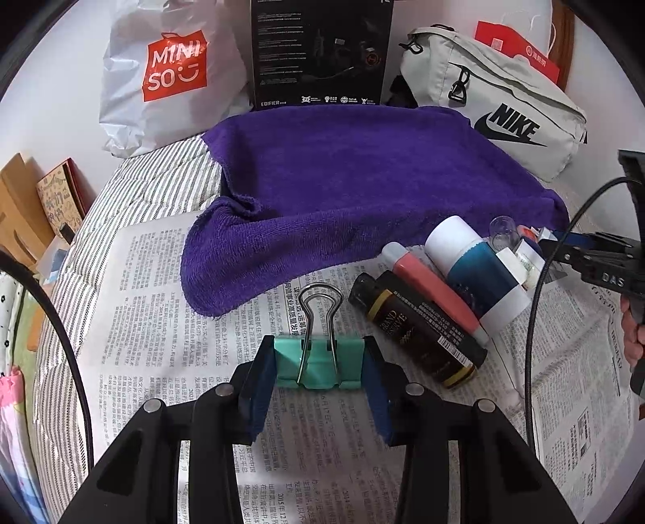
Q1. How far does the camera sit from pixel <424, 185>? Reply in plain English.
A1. In camera coordinates, pixel <424, 185> has a depth of 20.6 cm.

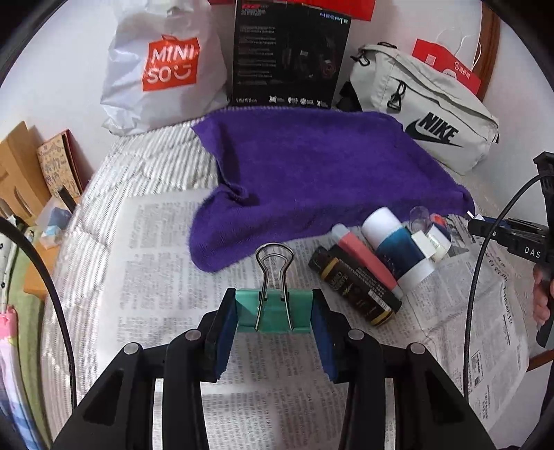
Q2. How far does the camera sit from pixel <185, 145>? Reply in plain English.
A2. In camera coordinates, pixel <185, 145> has a depth of 26.9 cm.

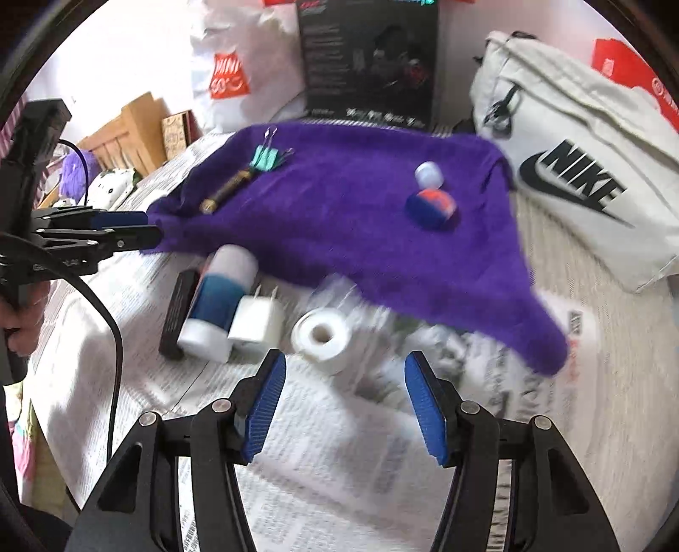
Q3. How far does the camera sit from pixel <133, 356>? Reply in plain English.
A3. In camera coordinates, pixel <133, 356> has a depth of 15.7 cm.

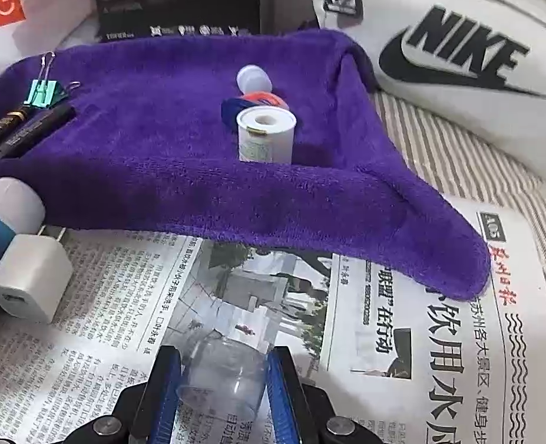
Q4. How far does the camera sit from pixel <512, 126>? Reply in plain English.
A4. In camera coordinates, pixel <512, 126> has a depth of 23.3 cm.

